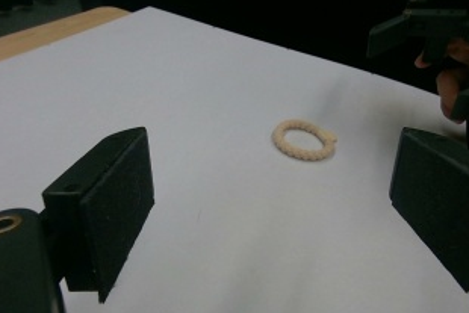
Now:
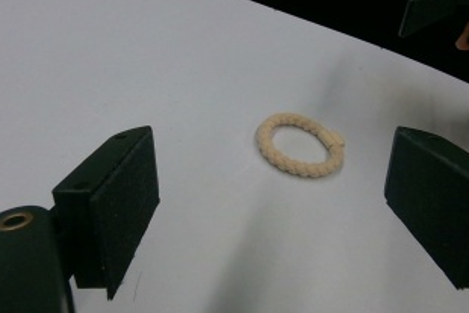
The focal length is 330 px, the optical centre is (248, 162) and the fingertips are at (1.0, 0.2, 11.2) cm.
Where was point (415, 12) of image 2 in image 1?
[375, 42]
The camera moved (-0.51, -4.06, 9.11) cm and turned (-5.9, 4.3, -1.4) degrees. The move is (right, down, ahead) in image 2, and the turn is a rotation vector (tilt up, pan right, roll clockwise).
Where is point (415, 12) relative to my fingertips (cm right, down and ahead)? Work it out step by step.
Match in image 1: (375, 42)
Lens distortion: small
Without the rotation = (375, 42) rotated by (5.9, -4.3, 1.4) degrees = (355, 9)
Parallax in x = 355 − 415 = -60 px
Pixels from centre = 355 − 248 = 107 px
Depth = (focal length × move right − pixels from centre × move ahead) ÷ parallax = (330 × (-0.51) − 107 × 9.11) ÷ (-60) = (-168.3 − 974.77) ÷ (-60) = -1143.07 ÷ (-60) = 19.1 cm
Right of the camera = (x − centre x) × depth ÷ focal length = (415 − 248) × 19.1 ÷ 330 = 9.7 cm
Down from the camera = (y − centre y) × depth ÷ focal length = (12 − 162) × 19.1 ÷ 330 = -8.7 cm
From the fingertips = (right, down, depth) − fingertips = (9.7, -8.7, 19.1) − (1.0, 0.2, 11.2) = (8.7, -8.9, 7.9) cm
Is that point where the fingertips would close? no
